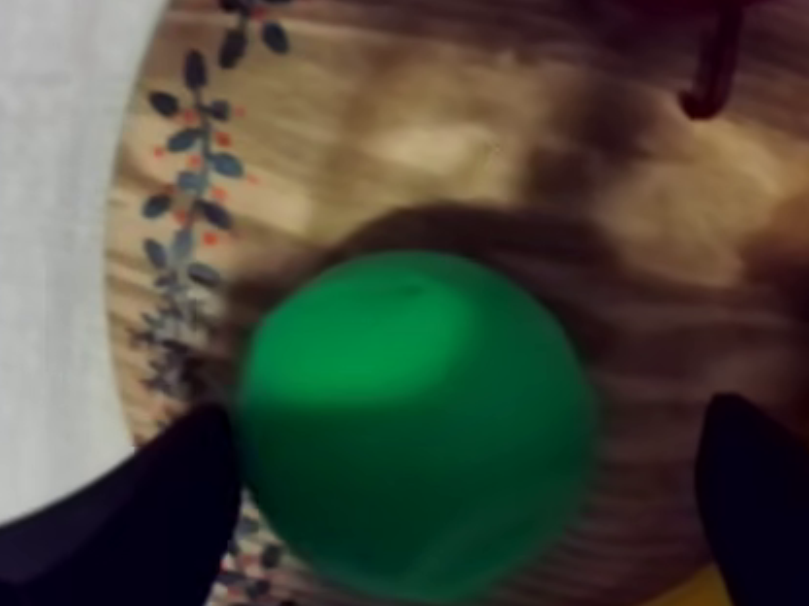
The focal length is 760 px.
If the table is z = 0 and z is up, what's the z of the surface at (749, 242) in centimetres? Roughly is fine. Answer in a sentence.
The surface at (749, 242) is 0 centimetres above the table.
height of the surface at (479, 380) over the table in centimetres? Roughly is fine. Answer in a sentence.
The surface at (479, 380) is 5 centimetres above the table.
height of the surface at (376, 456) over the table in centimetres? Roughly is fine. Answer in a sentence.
Measured up from the table, the surface at (376, 456) is at 5 centimetres.
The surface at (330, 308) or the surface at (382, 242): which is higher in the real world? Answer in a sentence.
Of the surface at (330, 308) and the surface at (382, 242), the surface at (330, 308) is higher.
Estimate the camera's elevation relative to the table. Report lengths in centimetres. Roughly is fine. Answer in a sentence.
The camera is 16 centimetres above the table.
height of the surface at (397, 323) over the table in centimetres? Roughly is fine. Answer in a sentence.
Relative to the table, the height of the surface at (397, 323) is 5 centimetres.
